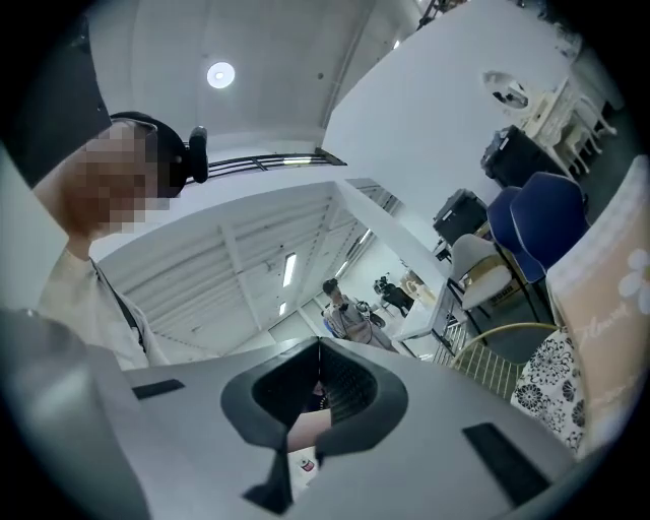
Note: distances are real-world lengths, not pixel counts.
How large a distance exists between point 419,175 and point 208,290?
3.567 m

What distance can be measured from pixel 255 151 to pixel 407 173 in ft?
9.906

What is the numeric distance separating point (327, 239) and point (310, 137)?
2946 mm

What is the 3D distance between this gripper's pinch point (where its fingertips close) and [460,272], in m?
1.510

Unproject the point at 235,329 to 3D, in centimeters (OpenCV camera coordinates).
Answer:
(-227.8, 176.3, 359.2)

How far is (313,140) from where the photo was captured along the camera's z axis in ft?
11.842

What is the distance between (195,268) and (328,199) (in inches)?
88.66

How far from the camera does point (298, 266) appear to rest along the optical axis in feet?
11.513

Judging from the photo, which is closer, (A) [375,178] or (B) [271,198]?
(B) [271,198]

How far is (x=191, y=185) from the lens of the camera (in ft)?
4.578

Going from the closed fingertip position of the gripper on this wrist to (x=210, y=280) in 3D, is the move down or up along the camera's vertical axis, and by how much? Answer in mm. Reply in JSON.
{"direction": "down", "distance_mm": 202}

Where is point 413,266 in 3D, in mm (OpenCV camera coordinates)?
(1050, 37, 1575)

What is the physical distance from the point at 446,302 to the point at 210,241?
259.5 centimetres

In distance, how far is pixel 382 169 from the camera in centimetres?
210.5

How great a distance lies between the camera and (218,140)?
222.4cm

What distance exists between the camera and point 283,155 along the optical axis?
232.4 cm

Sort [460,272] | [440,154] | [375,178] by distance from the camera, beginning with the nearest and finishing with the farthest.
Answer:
[460,272], [440,154], [375,178]

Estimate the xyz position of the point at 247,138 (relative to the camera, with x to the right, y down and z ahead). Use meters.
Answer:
(-1.579, -2.686, 2.571)

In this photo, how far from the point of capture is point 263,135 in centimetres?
273.8

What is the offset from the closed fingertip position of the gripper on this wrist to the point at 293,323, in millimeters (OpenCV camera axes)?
(-973, 2070, 5057)

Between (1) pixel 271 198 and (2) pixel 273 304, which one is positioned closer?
(1) pixel 271 198

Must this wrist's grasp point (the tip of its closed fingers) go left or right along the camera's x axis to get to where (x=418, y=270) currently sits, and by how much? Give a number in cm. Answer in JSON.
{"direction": "right", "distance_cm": 110.4}

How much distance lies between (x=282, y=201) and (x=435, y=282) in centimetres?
188.4

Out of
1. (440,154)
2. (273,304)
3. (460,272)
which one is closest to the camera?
(460,272)

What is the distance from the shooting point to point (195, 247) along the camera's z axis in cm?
145.1

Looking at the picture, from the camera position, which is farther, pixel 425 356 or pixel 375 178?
pixel 375 178

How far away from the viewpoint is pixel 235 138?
2409 millimetres
